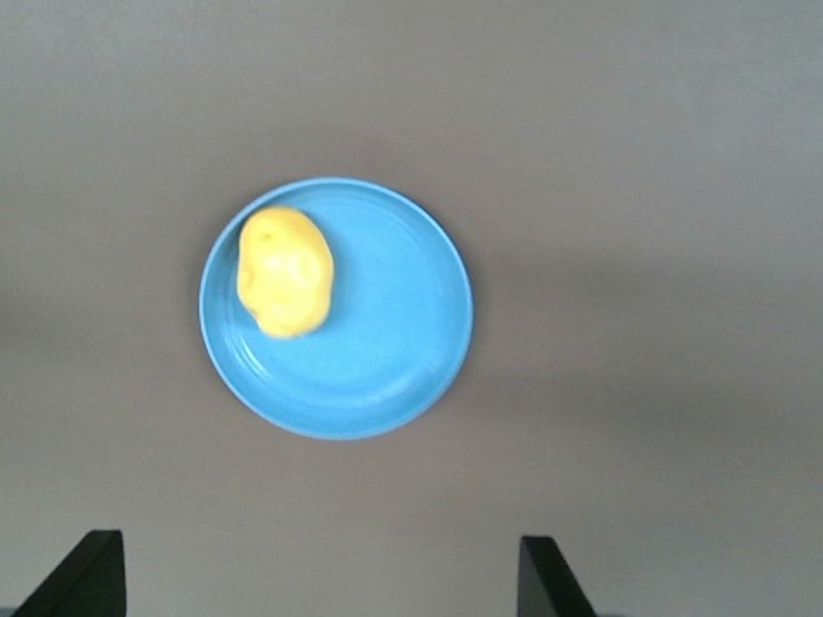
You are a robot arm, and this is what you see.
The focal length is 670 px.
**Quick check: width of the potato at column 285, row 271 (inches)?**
2.6 inches

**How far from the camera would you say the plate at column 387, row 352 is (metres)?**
0.518 metres

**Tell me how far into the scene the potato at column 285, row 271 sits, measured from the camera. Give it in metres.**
0.453 metres

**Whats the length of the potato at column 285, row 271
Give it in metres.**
0.092 metres

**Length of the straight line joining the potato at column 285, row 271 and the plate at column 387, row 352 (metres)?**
0.113 metres

